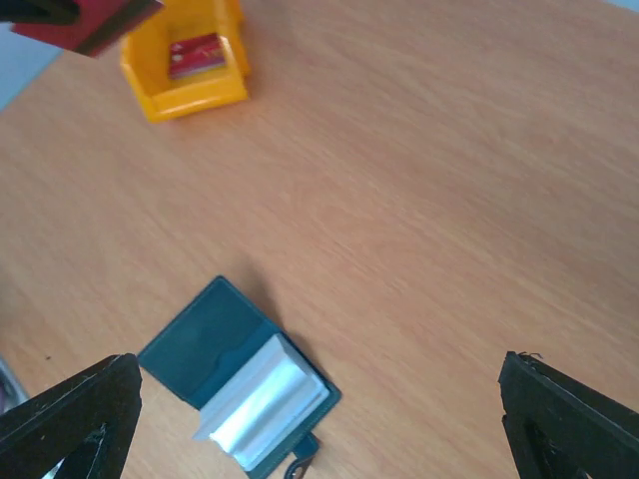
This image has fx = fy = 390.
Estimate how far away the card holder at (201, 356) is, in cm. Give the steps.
Real size: about 16.3 cm
Edge pixels: (175, 319), (313, 456)
Size in pixels = sqrt((313 - 175)^2 + (456 - 319)^2) = 194 px
Distance from the camera = focal length * real size / size in pixels = 390 * 16.3 / 194 = 32.8 cm
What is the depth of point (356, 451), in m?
0.322
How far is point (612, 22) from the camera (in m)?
0.402
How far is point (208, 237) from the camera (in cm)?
41.4
